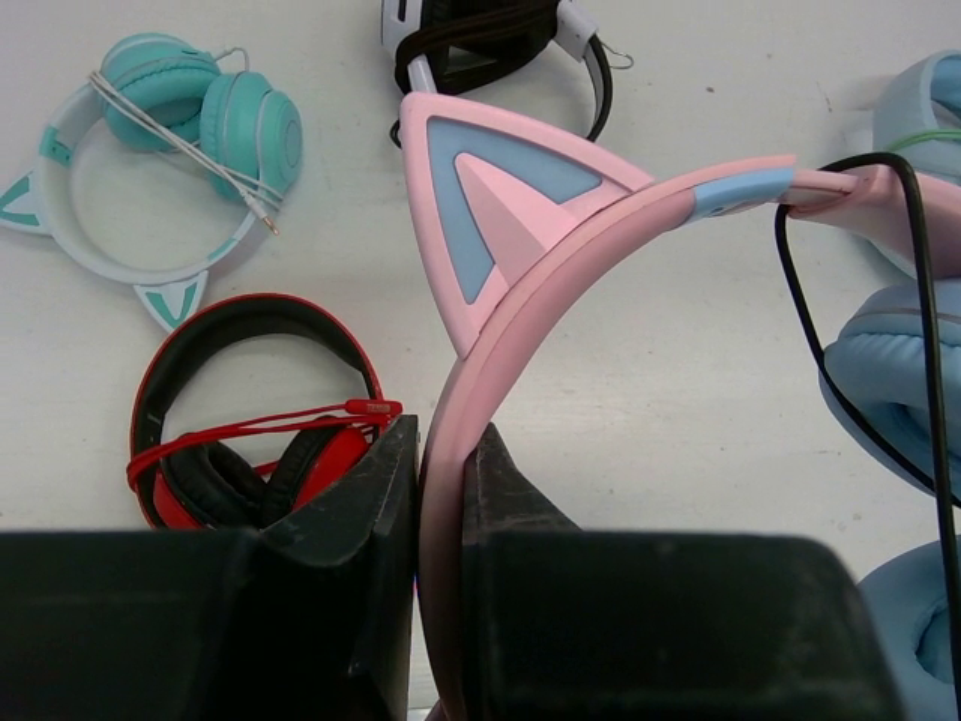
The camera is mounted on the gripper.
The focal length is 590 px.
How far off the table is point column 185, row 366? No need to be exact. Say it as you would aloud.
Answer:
Nineteen millimetres
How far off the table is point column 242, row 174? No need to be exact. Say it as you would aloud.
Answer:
Fifty-seven millimetres
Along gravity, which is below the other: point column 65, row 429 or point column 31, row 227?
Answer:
Point column 65, row 429
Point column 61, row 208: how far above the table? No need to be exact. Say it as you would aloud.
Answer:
Nineteen millimetres
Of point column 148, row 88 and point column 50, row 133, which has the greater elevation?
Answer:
Point column 148, row 88
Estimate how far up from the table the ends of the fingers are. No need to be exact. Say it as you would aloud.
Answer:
Two hundred eighty millimetres
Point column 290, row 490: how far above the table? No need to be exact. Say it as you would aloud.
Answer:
Eighty-five millimetres
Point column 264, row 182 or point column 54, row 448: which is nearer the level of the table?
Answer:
Point column 54, row 448
